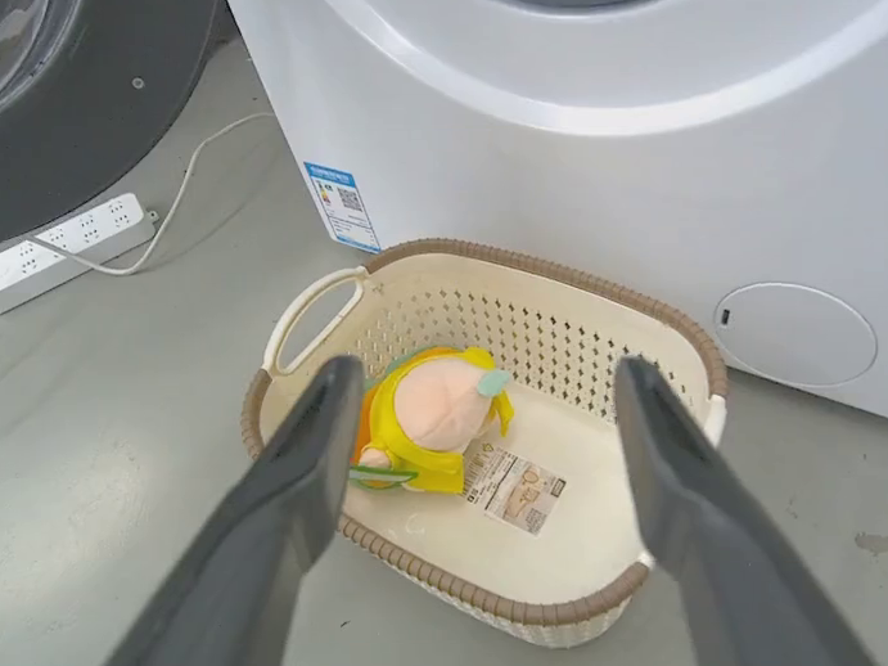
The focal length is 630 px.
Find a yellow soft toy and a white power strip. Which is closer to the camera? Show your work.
Yellow soft toy: at (436, 397), depth ~ 43.2 cm
White power strip: at (25, 271), depth ~ 82.7 cm
Depths: 43.2 < 82.7
Closer to the camera: yellow soft toy
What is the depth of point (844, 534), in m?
0.466
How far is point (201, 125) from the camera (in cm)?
107.6
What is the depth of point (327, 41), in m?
0.508
